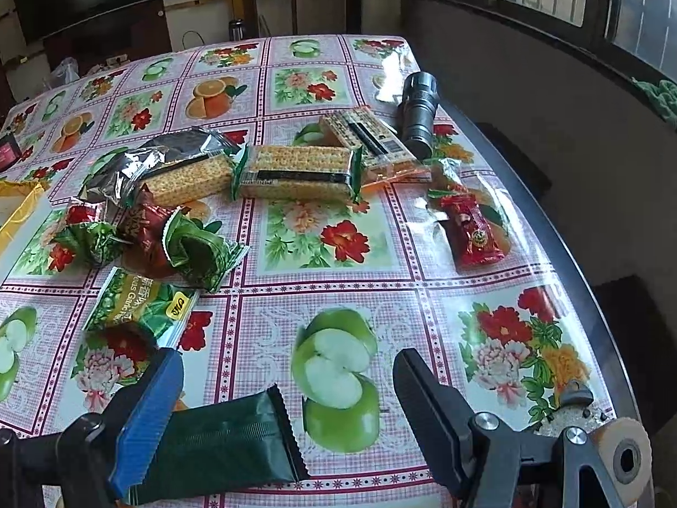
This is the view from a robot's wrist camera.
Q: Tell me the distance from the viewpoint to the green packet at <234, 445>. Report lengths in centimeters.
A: approximately 14.7 cm
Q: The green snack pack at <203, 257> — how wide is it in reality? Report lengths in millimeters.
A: approximately 35 mm
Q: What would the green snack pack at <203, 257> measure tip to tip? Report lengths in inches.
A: approximately 2.1 in
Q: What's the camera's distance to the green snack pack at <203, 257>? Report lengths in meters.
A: approximately 0.217 m
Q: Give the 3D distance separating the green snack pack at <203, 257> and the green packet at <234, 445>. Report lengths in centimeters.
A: approximately 11.8 cm
